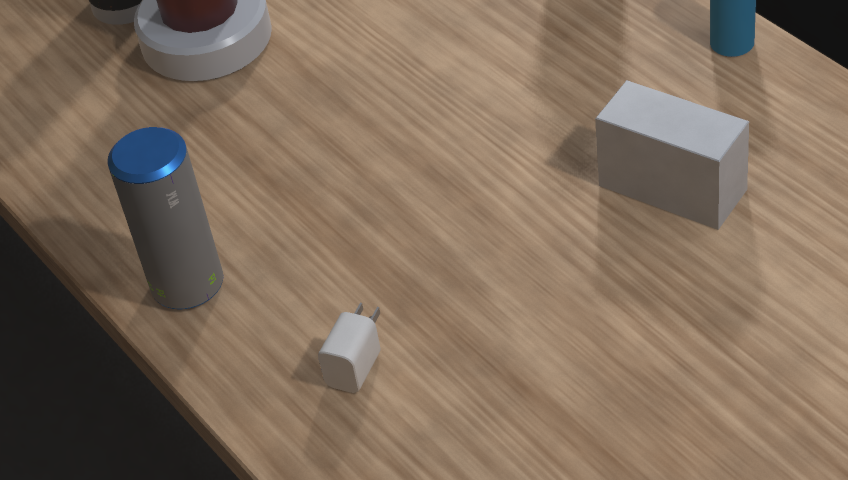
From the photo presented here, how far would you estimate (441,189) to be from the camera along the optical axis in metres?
1.289

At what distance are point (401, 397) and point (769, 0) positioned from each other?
0.770 m

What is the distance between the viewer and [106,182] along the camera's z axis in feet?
4.380

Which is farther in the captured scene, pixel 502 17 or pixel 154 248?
pixel 502 17

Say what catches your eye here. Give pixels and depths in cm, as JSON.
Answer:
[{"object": "box", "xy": [672, 154], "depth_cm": 120.2}, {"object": "can", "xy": [166, 217], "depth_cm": 116.5}]

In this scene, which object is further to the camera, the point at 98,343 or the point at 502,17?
the point at 98,343

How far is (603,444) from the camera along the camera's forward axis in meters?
1.114

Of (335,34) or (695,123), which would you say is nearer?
(695,123)

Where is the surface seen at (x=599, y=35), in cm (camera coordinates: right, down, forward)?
(14.0, -16.3, 138.8)

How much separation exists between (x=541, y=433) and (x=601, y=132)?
9.11 inches

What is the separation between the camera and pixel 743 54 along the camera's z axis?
4.433 ft

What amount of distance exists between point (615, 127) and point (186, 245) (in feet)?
1.010

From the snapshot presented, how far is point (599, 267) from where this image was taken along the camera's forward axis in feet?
3.997

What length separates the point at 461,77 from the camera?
1.372 metres

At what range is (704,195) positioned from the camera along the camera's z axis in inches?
47.73

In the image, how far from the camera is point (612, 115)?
1.223m

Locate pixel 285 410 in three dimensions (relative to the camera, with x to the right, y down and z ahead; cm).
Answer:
(-9.2, 11.3, 116.2)

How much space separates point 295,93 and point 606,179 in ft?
0.892
